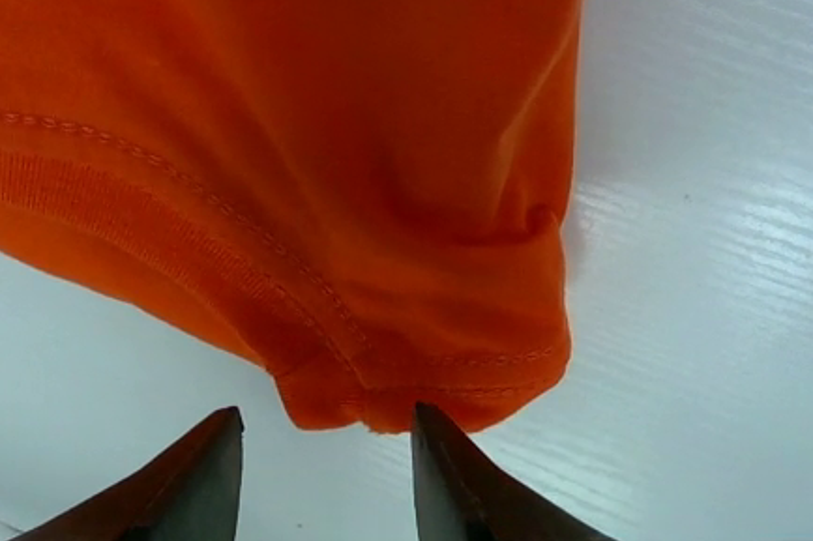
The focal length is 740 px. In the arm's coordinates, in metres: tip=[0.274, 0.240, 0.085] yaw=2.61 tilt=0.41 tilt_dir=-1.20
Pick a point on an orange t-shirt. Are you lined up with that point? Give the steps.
Orange t-shirt: at (259, 105)
Going straight down, the gripper lands at: (358, 359)
Offset right in the picture: about -0.019 m
Offset up in the picture: about 0.055 m
Picture right, in the arm's axes = (cos(yaw), sin(yaw)) = (cos(2.61), sin(2.61)) = (-0.862, 0.507)
Picture up, in the arm's axes = (-sin(yaw), cos(yaw)) = (-0.507, -0.862)
Move = offset right * picture right + offset up * picture up = -0.019 * (-0.862, 0.507) + 0.055 * (-0.507, -0.862) = (-0.012, -0.057) m
New position = tip + move = (0.274, 0.240) + (-0.012, -0.057) = (0.262, 0.183) m
Distance to move = sqrt((-0.012)^2 + (-0.057)^2) = 0.058 m
Lined up (within 0.02 m)? 0.058 >= 0.02, so no
